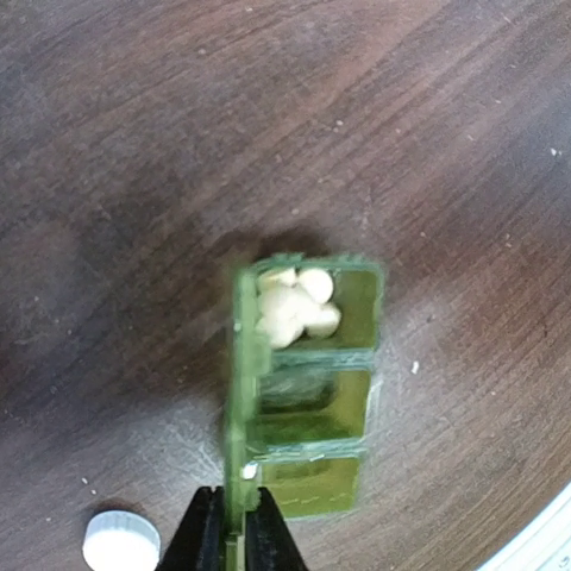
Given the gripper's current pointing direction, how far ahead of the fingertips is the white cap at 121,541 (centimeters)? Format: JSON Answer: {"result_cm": 1.4}
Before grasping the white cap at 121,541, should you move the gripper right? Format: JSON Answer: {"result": false}
